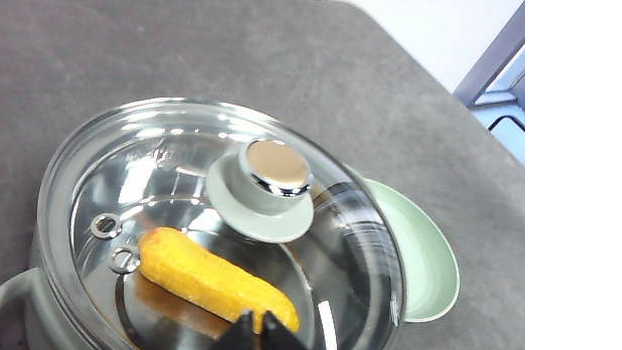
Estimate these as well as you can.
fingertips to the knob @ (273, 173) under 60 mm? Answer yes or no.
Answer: no
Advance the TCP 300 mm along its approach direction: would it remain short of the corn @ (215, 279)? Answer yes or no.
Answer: no
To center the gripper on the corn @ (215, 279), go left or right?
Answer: left
